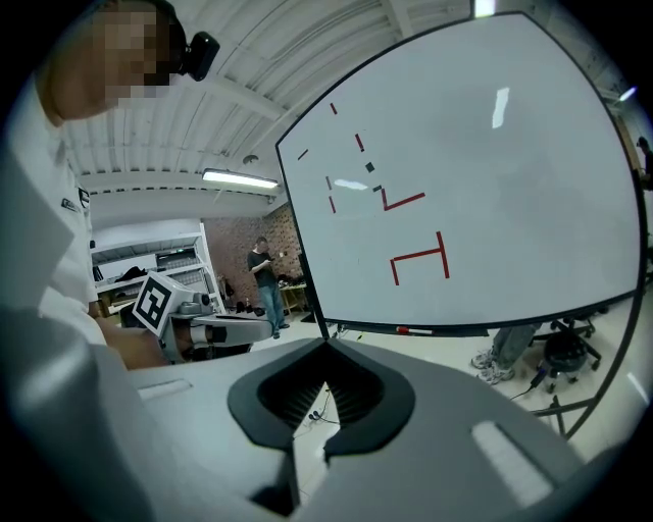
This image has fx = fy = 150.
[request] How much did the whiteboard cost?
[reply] Can't tell from the photo.
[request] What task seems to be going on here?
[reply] Possibly arranging or removing strips on a whiteboard.
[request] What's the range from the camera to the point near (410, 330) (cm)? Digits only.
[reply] 41.3
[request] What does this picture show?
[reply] A fisheye view from a gripper shows a large whiteboard with red and dark strips on it in a workshop-like room, with a person close by on the left and another standing in the background.
